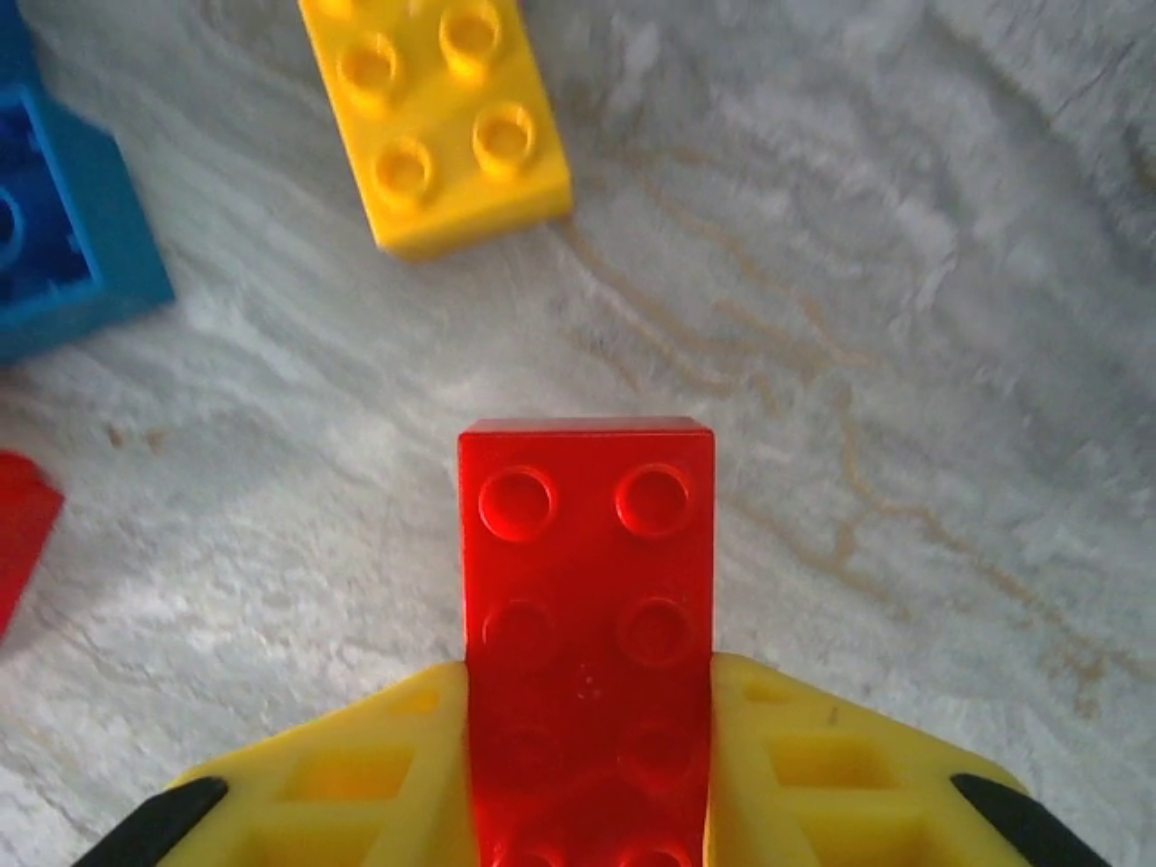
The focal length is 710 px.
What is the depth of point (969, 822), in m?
0.056
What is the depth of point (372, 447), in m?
0.129
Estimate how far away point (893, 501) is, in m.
0.128
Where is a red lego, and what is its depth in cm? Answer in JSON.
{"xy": [584, 578], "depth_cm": 8.2}
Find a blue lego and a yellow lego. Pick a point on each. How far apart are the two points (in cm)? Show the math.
Blue lego: pixel (55, 217), depth: about 11.1 cm
Yellow lego: pixel (434, 109), depth: about 10.7 cm
Gap across the image: about 6.3 cm
Depth gap = 11.1 - 10.7 = 0.4 cm
Total distance = sqrt(gap across the image^2 + depth gap^2) = sqrt(6.3^2 + 0.4^2) = 6.3 cm
